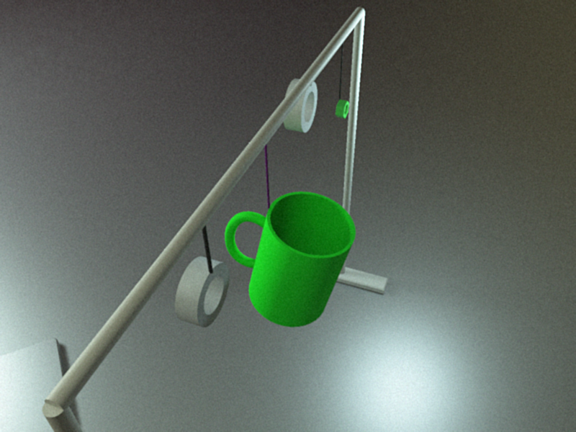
distance from camera to the mug at (288, 271): 0.5 metres
3D dist point (516, 142) to the mug at (288, 271): 1.0 metres
sensor-to-nut at (342, 109) distance: 0.6 metres
